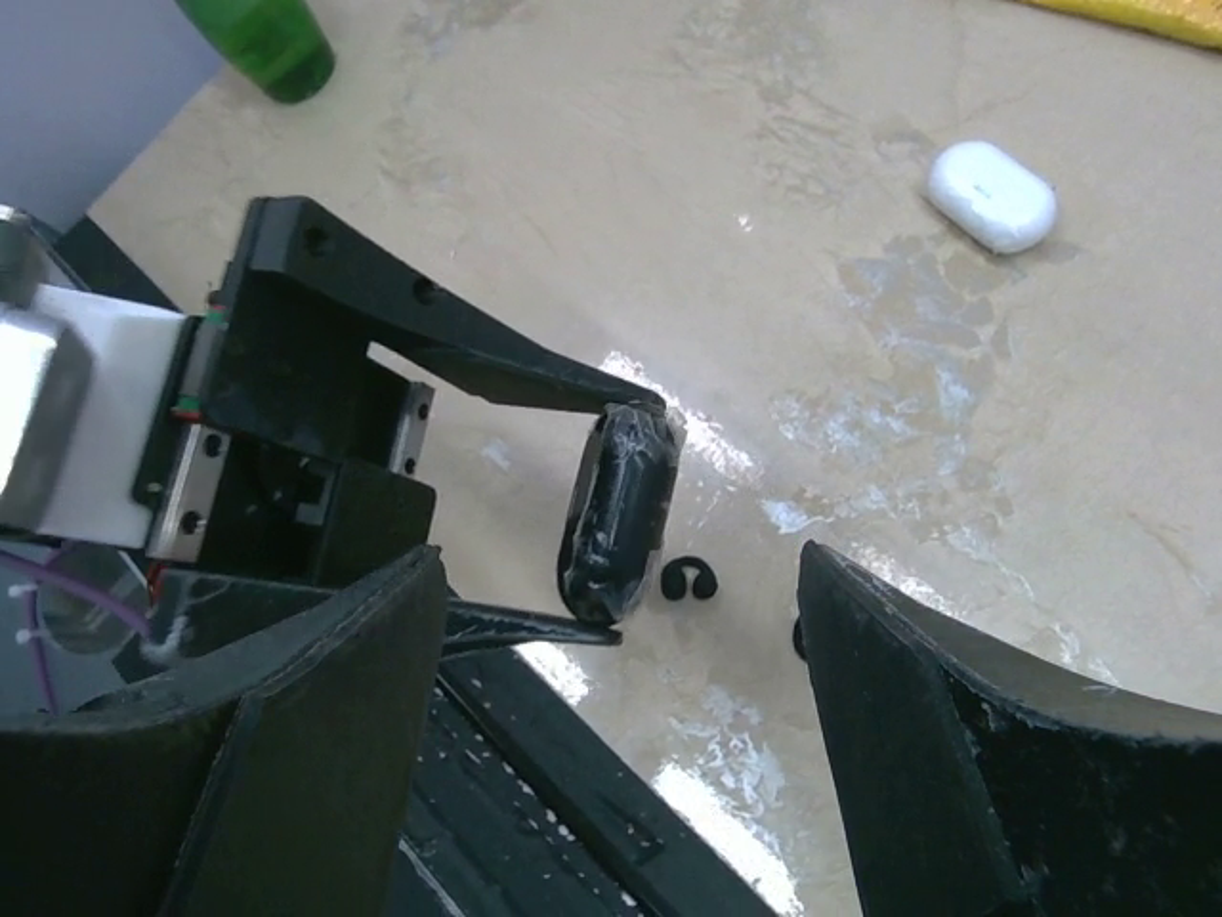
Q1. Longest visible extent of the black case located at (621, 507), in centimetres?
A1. 6 cm.

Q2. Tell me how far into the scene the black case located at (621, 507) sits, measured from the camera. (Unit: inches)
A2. 8 in.

